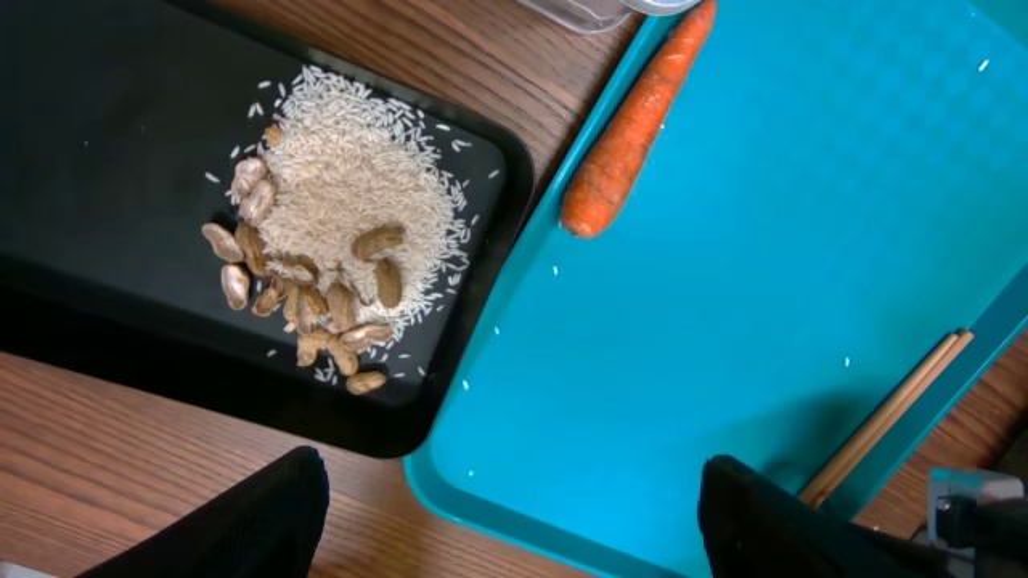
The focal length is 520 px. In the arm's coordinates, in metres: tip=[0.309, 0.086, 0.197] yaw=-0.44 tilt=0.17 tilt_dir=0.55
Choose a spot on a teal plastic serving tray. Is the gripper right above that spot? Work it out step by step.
Teal plastic serving tray: at (709, 334)
Spot straight below the gripper: (479, 240)
Gap right in the picture ≈ 0.139 m
Gap up in the picture ≈ -0.060 m
Picture right, in the arm's axes = (cos(yaw), sin(yaw)) = (cos(-0.44), sin(-0.44)) = (0.905, -0.426)
Picture up, in the arm's axes = (-sin(yaw), cos(yaw)) = (0.426, 0.905)
Move = gap right × picture right + gap up × picture up = 0.139 × (0.905, -0.426) + (-0.060) × (0.426, 0.905) = (0.100, -0.114) m
New position = tip + move = (0.309, 0.086) + (0.100, -0.114) = (0.409, -0.028) m
Distance to move = √(0.100² + (-0.114)²) = 0.152 m
Lined up (within 0.02 m)? 0.152 ≥ 0.02, so no
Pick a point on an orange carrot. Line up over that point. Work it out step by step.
Orange carrot: at (612, 166)
Spot straight below the gripper: (479, 240)
Gap right in the picture ≈ 0.065 m
Gap up in the picture ≈ 0.041 m
Picture right, in the arm's axes = (cos(yaw), sin(yaw)) = (cos(-0.44), sin(-0.44)) = (0.905, -0.426)
Picture up, in the arm's axes = (-sin(yaw), cos(yaw)) = (0.426, 0.905)
Move = gap right × picture right + gap up × picture up = 0.065 × (0.905, -0.426) + 0.041 × (0.426, 0.905) = (0.076, 0.009) m
New position = tip + move = (0.309, 0.086) + (0.076, 0.009) = (0.385, 0.095) m
Distance to move = √(0.076² + 0.009²) = 0.077 m
Lined up before the move (within 0.02 m)? 0.077 ≥ 0.02, so no
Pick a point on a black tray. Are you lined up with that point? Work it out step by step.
Black tray: at (130, 90)
Spot straight below the gripper: (479, 240)
Gap right in the picture ≈ -0.166 m
Gap up in the picture ≈ 0.075 m
Picture right, in the arm's axes = (cos(yaw), sin(yaw)) = (cos(-0.44), sin(-0.44)) = (0.905, -0.426)
Picture up, in the arm's axes = (-sin(yaw), cos(yaw)) = (0.426, 0.905)
Move = gap right × picture right + gap up × picture up = -0.166 × (0.905, -0.426) + 0.075 × (0.426, 0.905) = (-0.118, 0.139) m
New position = tip + move = (0.309, 0.086) + (-0.118, 0.139) = (0.191, 0.225) m
Distance to move = √((-0.118)² + 0.139²) = 0.182 m
Lined up (within 0.02 m)? 0.182 ≥ 0.02, so no
